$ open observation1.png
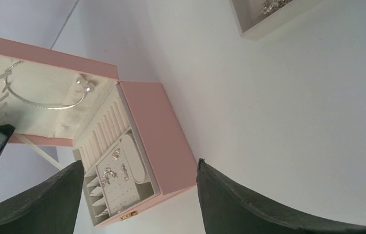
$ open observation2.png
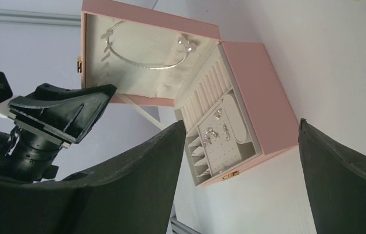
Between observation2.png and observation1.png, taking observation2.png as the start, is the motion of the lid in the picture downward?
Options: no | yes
yes
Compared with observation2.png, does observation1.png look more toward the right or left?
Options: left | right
right
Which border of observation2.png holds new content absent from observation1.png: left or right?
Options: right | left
left
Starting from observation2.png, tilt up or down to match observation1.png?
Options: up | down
up
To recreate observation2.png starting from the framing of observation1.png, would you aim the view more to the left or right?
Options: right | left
left
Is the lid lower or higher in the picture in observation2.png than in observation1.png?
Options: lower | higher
higher
